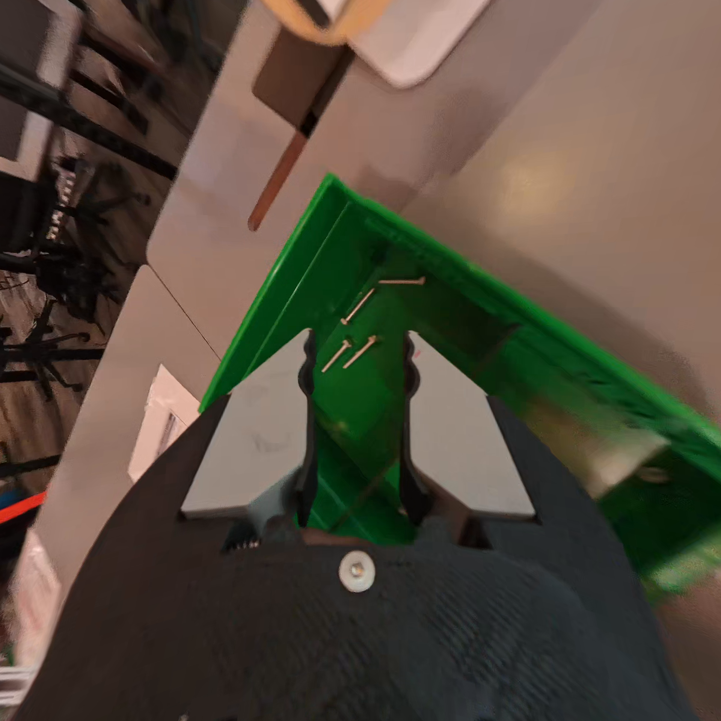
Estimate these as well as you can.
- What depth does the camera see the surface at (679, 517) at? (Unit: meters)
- 0.170 meters
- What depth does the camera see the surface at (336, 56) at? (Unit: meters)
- 0.298 meters
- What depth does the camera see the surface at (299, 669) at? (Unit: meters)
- 0.040 meters
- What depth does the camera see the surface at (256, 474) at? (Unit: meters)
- 0.069 meters
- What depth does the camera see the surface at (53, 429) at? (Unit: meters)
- 2.515 meters
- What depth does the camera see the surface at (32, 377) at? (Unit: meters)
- 2.449 meters
